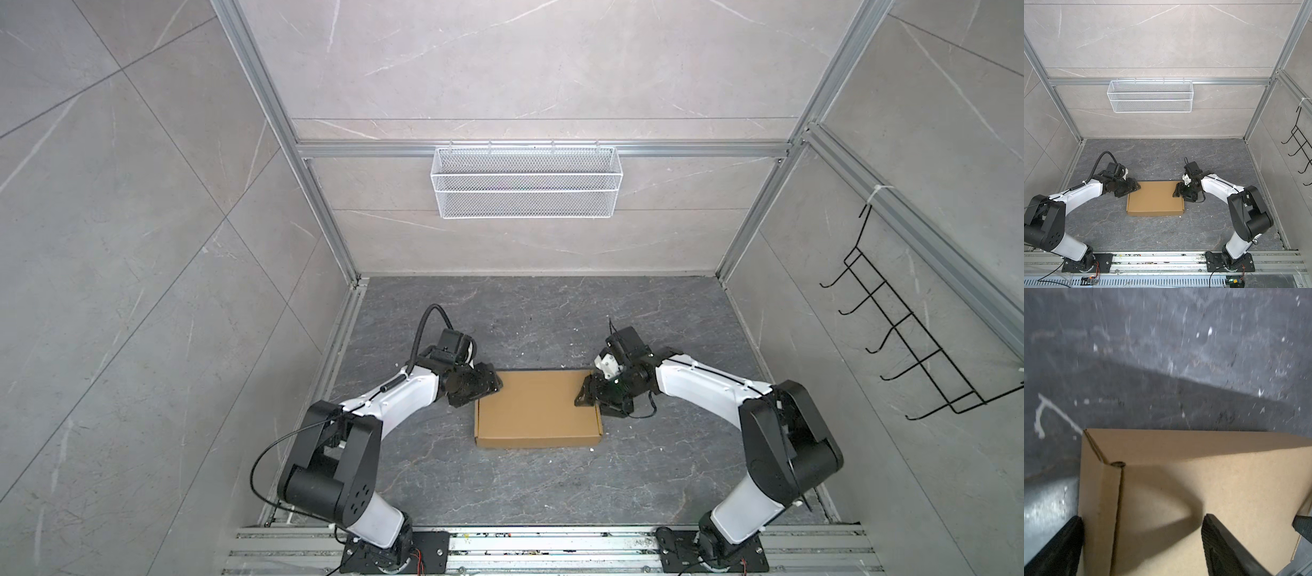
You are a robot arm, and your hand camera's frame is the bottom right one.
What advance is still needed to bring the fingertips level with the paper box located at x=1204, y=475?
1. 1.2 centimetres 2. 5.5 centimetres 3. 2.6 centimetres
1. 1.2 centimetres

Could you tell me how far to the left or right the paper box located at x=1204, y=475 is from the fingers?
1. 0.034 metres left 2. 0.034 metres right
2. 0.034 metres right

